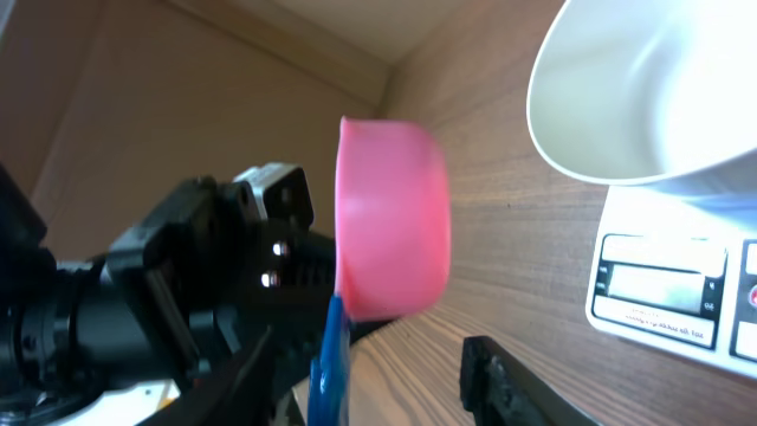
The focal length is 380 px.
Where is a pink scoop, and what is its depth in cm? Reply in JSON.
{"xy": [393, 197], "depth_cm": 10.8}
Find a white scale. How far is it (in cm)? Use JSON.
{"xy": [671, 299], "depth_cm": 20.7}
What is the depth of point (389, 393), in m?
0.46
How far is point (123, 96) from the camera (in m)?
0.75
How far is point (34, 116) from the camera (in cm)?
70.6
